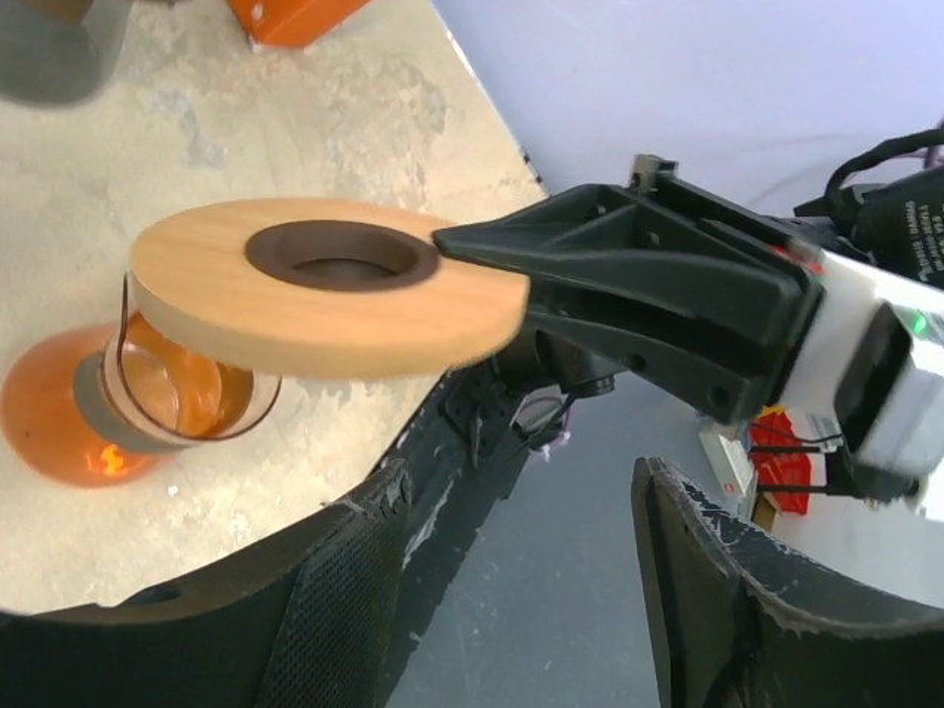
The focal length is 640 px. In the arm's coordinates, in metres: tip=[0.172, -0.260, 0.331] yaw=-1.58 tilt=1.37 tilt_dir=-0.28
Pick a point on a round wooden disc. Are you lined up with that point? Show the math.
Round wooden disc: at (402, 325)
Where the gripper would land, going straight down: (57, 555)
Gap right in the picture ≈ -0.017 m (measured in the arm's xy plane; from this camera angle, the point appears right of the landing spot)
Gap up in the picture ≈ 0.040 m
Picture right, in the arm's axes = (cos(yaw), sin(yaw)) = (cos(-1.58), sin(-1.58)) = (-0.009, -1.000)
Picture up, in the arm's axes = (-sin(yaw), cos(yaw)) = (1.000, -0.009)
Move = gap right * picture right + gap up * picture up = -0.017 * (-0.009, -1.000) + 0.040 * (1.000, -0.009) = (0.040, 0.017) m
New position = tip + move = (0.172, -0.260) + (0.040, 0.017) = (0.212, -0.243) m
Distance to move = sqrt(0.040^2 + 0.017^2) = 0.043 m
Lined up (within 0.02 m)? 0.043 >= 0.02, so no
